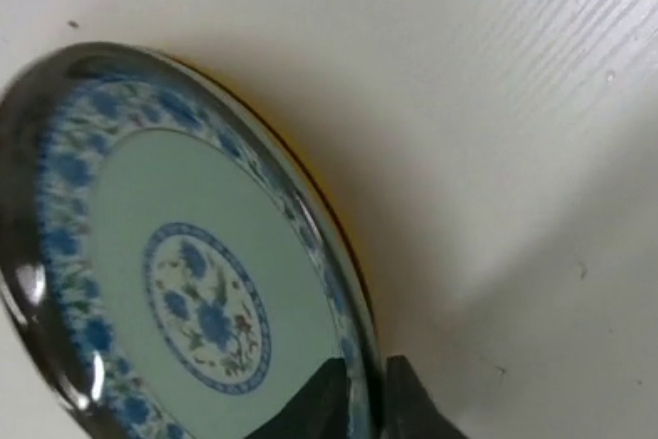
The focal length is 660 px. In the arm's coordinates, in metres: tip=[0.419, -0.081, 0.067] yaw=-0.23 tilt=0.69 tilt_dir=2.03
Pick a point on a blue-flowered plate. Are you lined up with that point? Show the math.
Blue-flowered plate: pixel (178, 284)
Where the gripper would land if it went straight down: (384, 356)
Error right in the image ≈ -0.080 m
Error up in the image ≈ 0.001 m
Image right, in the arm's axes = (cos(yaw), sin(yaw)) = (cos(-0.23), sin(-0.23)) = (0.974, -0.228)
Image up, in the arm's axes = (-sin(yaw), cos(yaw)) = (0.228, 0.974)
Move = error right * image right + error up * image up = -0.080 * (0.974, -0.228) + 0.001 * (0.228, 0.974) = (-0.078, 0.019) m
New position = tip + move = (0.419, -0.081) + (-0.078, 0.019) = (0.341, -0.062) m
Distance to move = sqrt((-0.078)^2 + 0.019^2) = 0.080 m
Lined up (within 0.02 m)? 0.080 >= 0.02, so no
